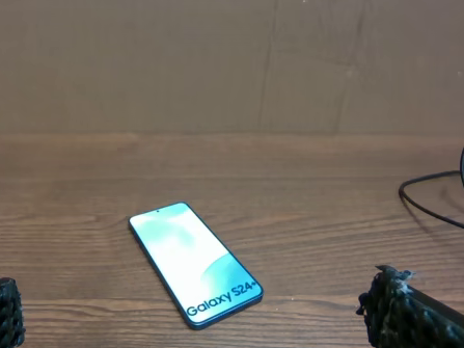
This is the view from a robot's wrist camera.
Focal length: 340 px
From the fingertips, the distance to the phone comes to 23.7 centimetres.
